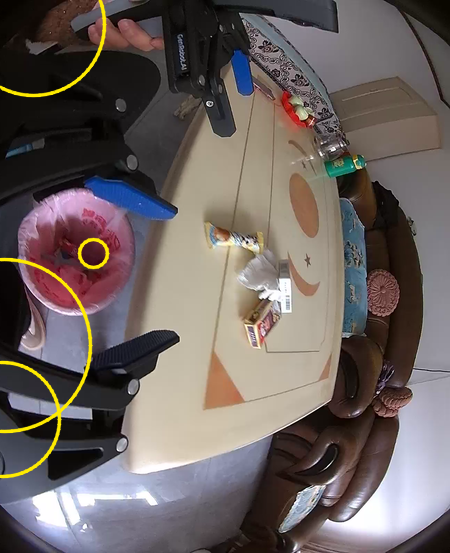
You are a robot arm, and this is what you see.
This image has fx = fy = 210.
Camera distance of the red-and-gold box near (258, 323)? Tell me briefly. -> It's about 33.6cm away.
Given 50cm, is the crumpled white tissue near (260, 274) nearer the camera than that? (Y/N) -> Y
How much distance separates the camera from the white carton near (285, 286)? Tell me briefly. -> 35.9cm from the camera.
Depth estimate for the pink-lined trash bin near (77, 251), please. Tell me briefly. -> 46.2cm or so.
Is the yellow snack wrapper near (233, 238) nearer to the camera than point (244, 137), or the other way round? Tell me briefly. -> Going with the yellow snack wrapper near (233, 238).
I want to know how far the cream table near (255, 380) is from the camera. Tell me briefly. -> It's about 37.1cm away.
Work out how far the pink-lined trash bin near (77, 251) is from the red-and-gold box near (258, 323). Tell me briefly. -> approx 48.4cm
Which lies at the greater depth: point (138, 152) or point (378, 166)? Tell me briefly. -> I'd go with point (378, 166).
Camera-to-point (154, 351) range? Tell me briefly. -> Depth: 8.7cm.
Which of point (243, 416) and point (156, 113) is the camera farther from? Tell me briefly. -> I think point (156, 113).
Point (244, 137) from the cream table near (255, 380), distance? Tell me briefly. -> Roughly 52.0cm in a straight line.
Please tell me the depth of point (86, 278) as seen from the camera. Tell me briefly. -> Approximately 45.9cm.
